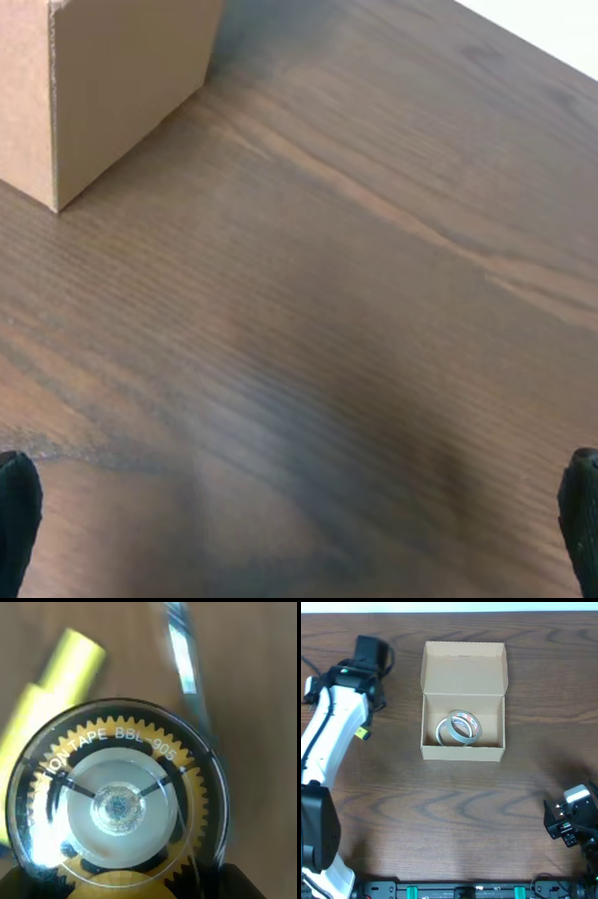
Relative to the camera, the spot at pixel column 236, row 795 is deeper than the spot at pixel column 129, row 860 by 180 mm.
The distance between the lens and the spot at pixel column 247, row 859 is 263 mm.
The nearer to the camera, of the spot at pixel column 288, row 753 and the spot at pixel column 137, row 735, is the spot at pixel column 137, row 735.
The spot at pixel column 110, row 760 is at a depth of 85 mm.
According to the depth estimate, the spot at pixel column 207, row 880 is 81 mm from the camera.
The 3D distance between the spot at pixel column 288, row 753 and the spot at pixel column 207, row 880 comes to 208 mm.
